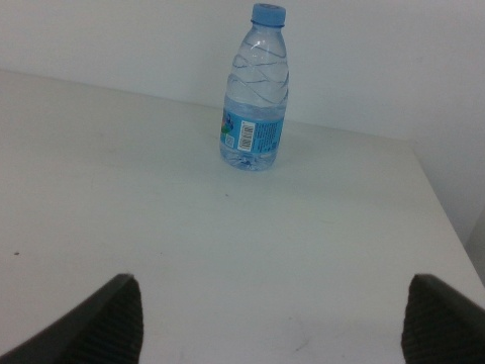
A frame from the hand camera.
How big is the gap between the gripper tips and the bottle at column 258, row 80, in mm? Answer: The bottle at column 258, row 80 is 353 mm away.
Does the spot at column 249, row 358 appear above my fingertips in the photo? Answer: No.
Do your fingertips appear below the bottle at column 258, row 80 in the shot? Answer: Yes.
